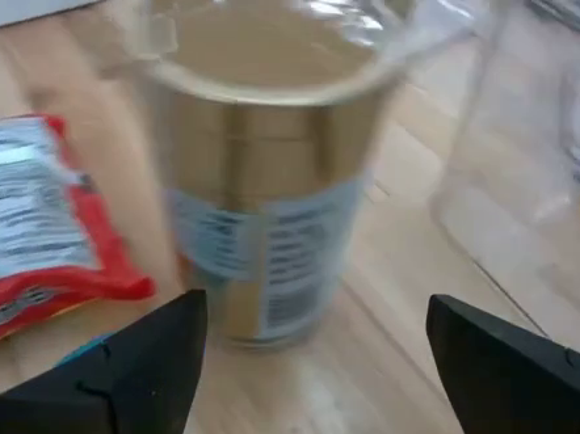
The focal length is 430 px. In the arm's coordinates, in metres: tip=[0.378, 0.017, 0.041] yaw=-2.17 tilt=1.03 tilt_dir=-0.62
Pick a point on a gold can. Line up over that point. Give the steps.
Gold can: pixel (268, 197)
Spot straight below the gripper: (303, 387)
Gap right in the picture ~ -0.014 m
Gap up in the picture ~ 0.008 m
Picture right, in the arm's axes = (cos(yaw), sin(yaw)) = (cos(-2.17), sin(-2.17)) = (-0.564, -0.826)
Picture up, in the arm's axes = (-sin(yaw), cos(yaw)) = (0.826, -0.564)
Move = gap right * picture right + gap up * picture up = -0.014 * (-0.564, -0.826) + 0.008 * (0.826, -0.564) = (0.015, 0.007) m
Goal = tip + move = (0.378, 0.017) + (0.015, 0.007) = (0.393, 0.024) m
Length of the move = sqrt(0.015**2 + 0.007**2) = 0.017 m
Already lined up (within 0.02 m)? 0.017 < 0.02, so yes
